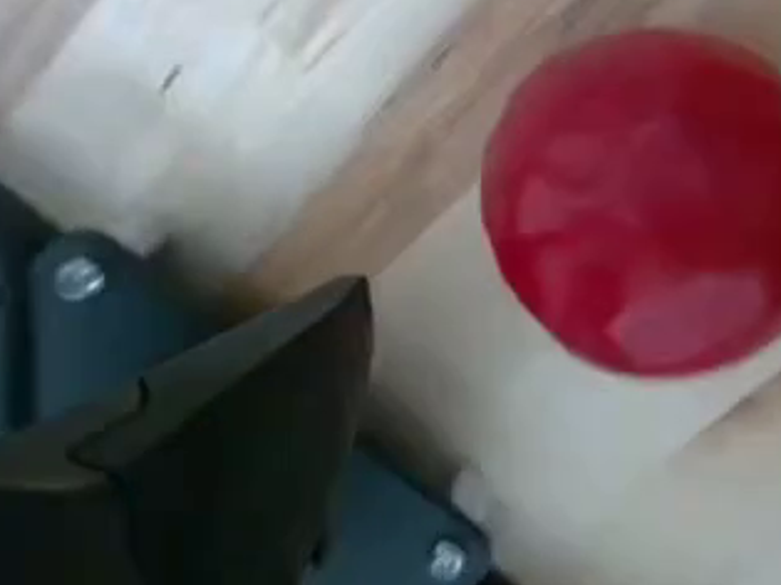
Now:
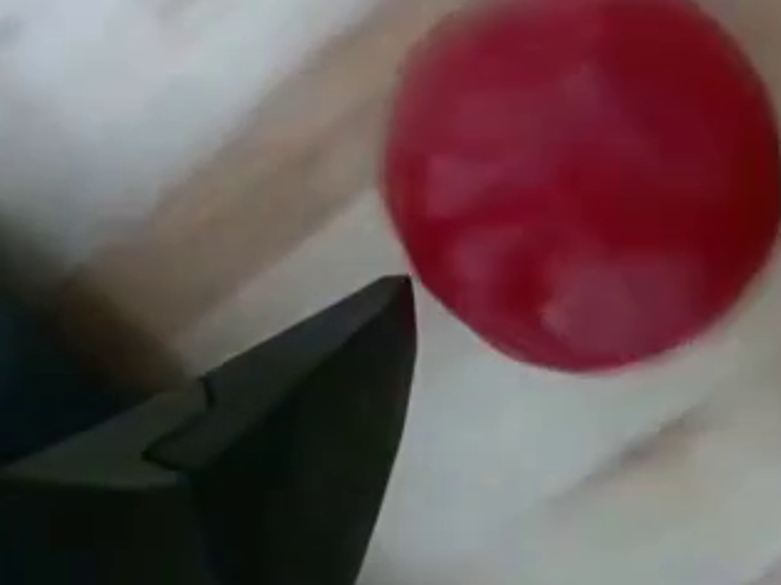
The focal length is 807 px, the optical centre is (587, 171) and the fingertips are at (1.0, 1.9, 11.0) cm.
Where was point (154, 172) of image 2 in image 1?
[297, 182]
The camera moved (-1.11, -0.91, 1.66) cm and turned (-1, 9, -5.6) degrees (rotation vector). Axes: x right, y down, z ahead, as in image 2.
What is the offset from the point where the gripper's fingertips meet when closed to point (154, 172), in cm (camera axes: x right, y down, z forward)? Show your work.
Match in image 1: (297, 182)
Lens distortion: small
Corrected for the turn = (297, 182) rotated by (1, -9, 5.6) degrees = (145, 131)
Parallax in y = 131 - 172 = -41 px
Pixels from centre = 131 - 171 = -40 px
Depth = (focal length · move down - pixels from centre · move ahead) / parallax = (807 · (-0.91) - (-40) · 1.66) / (-41) = (-734.37 - (-66.4)) / (-41) = -667.97 / (-41) = 16.3 cm
Right of the camera = (x - centre x) · depth / focal length = (154 - 587) · 16.3 / 807 = -8.7 cm
Down from the camera = (y - centre y) · depth / focal length = (172 - 171) · 16.3 / 807 = 0.0 cm
From the fingertips = (right, down, depth) - fingertips = (-8.7, 0.0, 16.3) - (1.0, 1.9, 11.0) = (-9.7, -1.9, 5.3) cm
Would the fingertips close on that exact spot? no
